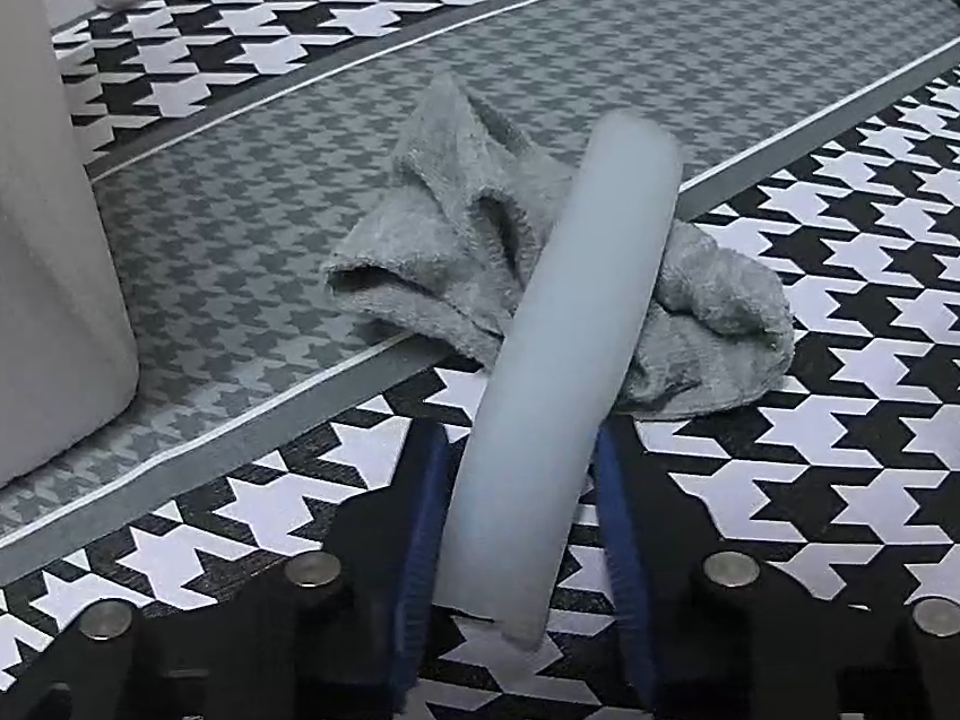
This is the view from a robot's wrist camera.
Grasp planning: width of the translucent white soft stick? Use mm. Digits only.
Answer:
22
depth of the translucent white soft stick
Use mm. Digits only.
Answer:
116
